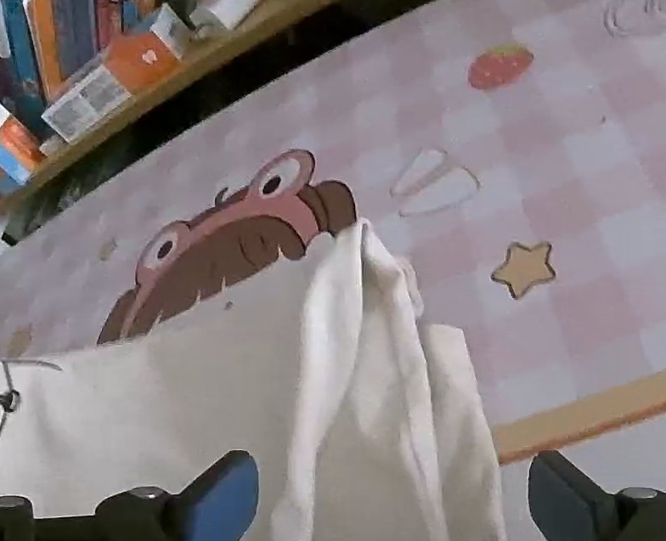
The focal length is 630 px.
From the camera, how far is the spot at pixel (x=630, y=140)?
9.3 inches

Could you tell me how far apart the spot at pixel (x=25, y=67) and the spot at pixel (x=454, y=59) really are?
16.7 inches

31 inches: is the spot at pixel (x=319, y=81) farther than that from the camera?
no

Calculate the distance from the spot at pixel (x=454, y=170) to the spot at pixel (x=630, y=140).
3.2 inches

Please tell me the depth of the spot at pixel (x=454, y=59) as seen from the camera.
13.5 inches

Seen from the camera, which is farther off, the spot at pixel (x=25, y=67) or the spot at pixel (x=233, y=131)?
the spot at pixel (x=25, y=67)

